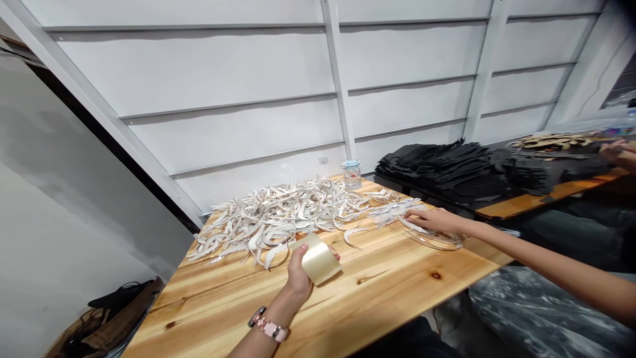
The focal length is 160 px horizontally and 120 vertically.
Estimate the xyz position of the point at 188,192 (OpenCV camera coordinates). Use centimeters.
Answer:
(-63.4, 8.3, 76.1)

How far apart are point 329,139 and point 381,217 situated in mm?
596

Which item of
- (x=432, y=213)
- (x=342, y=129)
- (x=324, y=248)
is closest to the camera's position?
(x=324, y=248)

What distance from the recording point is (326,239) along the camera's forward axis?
1.447 ft

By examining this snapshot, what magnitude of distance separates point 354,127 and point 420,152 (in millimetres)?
358

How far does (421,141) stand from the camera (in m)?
1.054

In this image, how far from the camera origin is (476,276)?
0.286 meters

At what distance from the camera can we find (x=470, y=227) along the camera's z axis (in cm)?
31.9

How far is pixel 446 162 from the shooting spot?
0.561 metres

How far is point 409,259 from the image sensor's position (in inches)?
13.46

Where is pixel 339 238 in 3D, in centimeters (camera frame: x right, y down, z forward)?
(5.6, 21.9, 43.9)

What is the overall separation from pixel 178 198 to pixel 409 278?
2.988 ft

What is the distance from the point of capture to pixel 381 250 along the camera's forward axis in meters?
0.374

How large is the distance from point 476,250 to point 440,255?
7.7cm

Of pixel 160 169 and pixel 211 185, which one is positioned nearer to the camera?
pixel 160 169

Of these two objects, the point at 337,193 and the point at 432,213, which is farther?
the point at 337,193

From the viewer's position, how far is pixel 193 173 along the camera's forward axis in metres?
0.733

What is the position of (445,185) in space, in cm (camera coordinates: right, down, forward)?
(45.8, 3.0, 56.8)

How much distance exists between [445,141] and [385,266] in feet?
4.025

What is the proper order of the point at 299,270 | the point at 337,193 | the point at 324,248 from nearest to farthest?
the point at 299,270 → the point at 324,248 → the point at 337,193

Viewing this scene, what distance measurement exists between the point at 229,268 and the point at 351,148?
2.694 feet

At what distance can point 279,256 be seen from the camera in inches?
16.19
